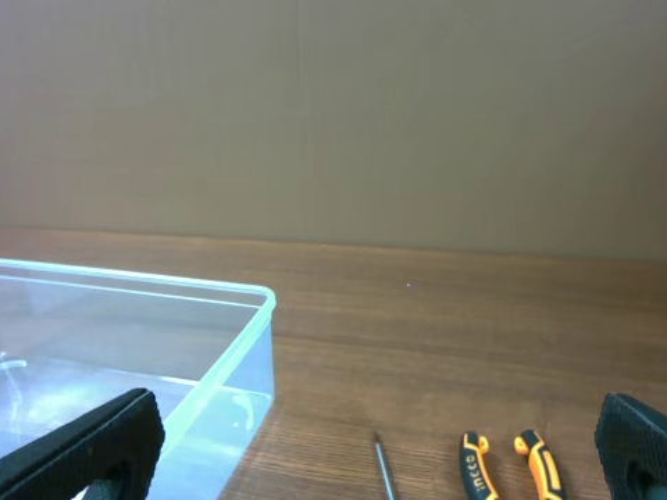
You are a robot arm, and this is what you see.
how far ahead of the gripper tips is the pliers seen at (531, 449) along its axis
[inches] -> 5.8 in
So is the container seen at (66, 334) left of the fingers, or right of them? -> left
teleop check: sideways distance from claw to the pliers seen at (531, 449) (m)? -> right by 0.100 m
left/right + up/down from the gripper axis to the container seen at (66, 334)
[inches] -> left by 11.1 in and down by 6.4 in
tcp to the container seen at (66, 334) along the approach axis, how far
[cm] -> 25.6 cm
